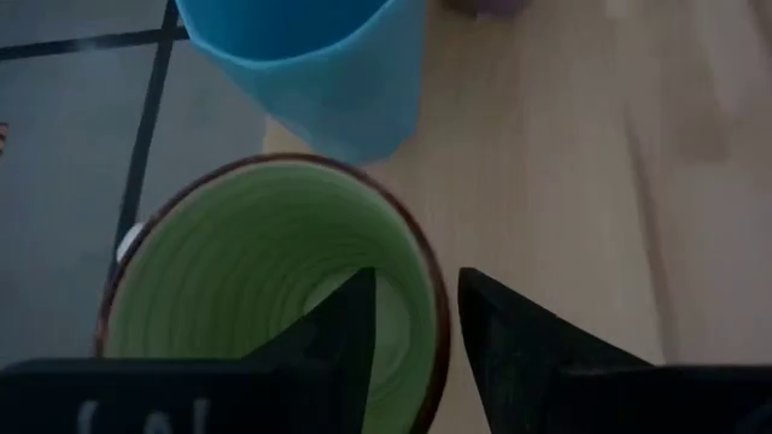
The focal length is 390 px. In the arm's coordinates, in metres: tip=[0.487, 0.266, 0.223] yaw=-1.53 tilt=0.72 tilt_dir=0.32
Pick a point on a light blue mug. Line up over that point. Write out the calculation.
Light blue mug: pixel (320, 56)
Going straight down, the gripper lands at: (424, 289)
Offset right in the image ≈ -0.028 m
Offset up in the image ≈ 0.071 m
Image right, in the arm's axes = (cos(yaw), sin(yaw)) = (cos(-1.53), sin(-1.53)) = (0.041, -0.999)
Image up, in the arm's axes = (-sin(yaw), cos(yaw)) = (0.999, 0.041)
Move = offset right × image right + offset up × image up = -0.028 × (0.041, -0.999) + 0.071 × (0.999, 0.041) = (0.070, 0.031) m
New position = tip + move = (0.487, 0.266) + (0.070, 0.031) = (0.557, 0.297) m
Length of the move = √(0.070² + 0.031²) = 0.077 m
Lined up before the move (within 0.02 m)? 0.077 ≥ 0.02, so no
